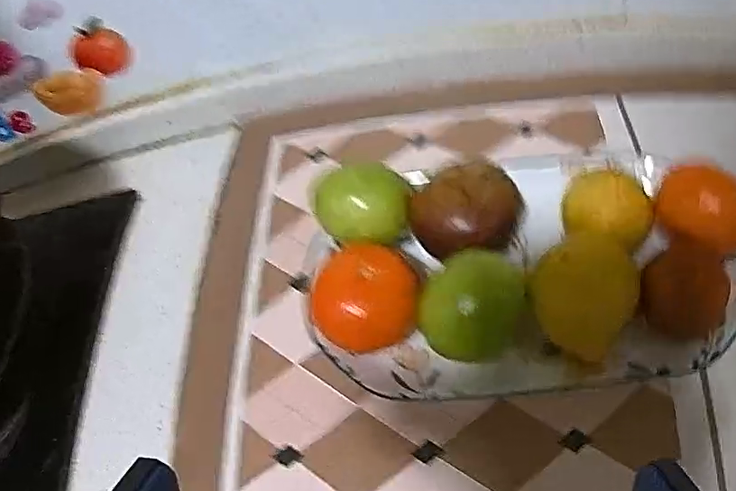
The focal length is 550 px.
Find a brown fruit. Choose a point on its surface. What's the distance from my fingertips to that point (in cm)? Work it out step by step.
Where the fingertips would meet: at (401, 443), depth: about 13.1 cm
Brown fruit: at (467, 217), depth: about 30.4 cm
Forward = object depth - fingertip depth = 30.4 - 13.1 = 17.3 cm
Right of the fingertips: about 3.7 cm
Down from the fingertips: about -8.0 cm
Straight-line distance = sqrt(forward^2 + right^2 + down^2) = sqrt(17.3^2 + 3.7^2 + (-8.0)^2) = 19.4 cm
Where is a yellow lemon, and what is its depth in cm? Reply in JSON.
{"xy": [584, 294], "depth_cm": 26.6}
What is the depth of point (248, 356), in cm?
35.4
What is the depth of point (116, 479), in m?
0.327
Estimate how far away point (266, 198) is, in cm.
42.1
